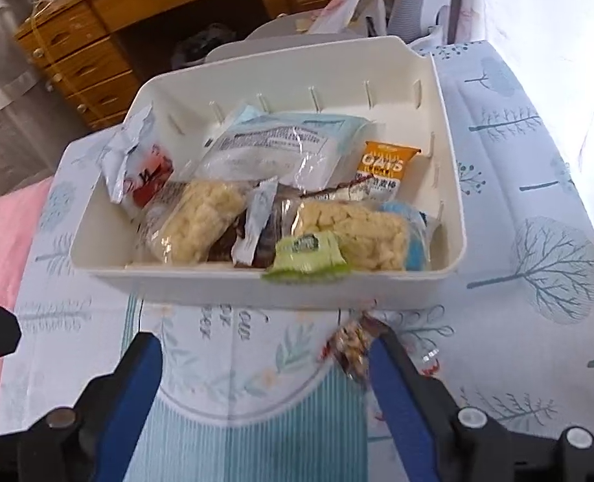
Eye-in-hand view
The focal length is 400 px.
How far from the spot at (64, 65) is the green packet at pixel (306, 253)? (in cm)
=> 134.0 cm
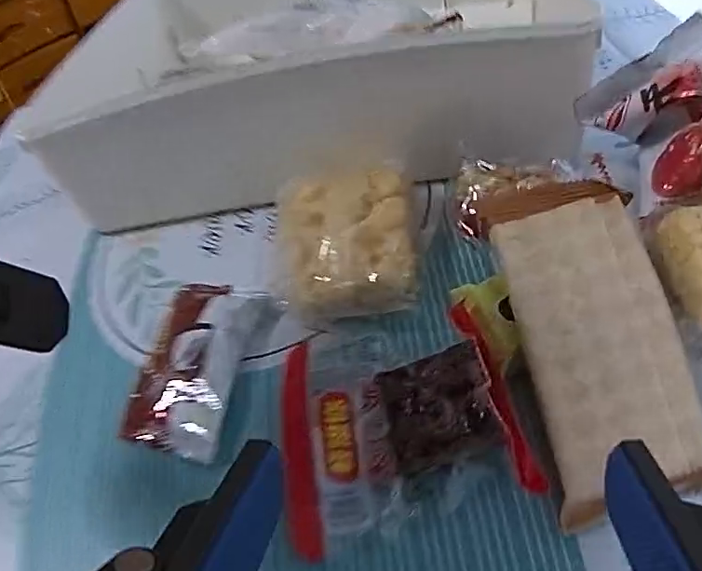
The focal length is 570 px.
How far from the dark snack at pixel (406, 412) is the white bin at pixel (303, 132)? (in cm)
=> 14.7 cm
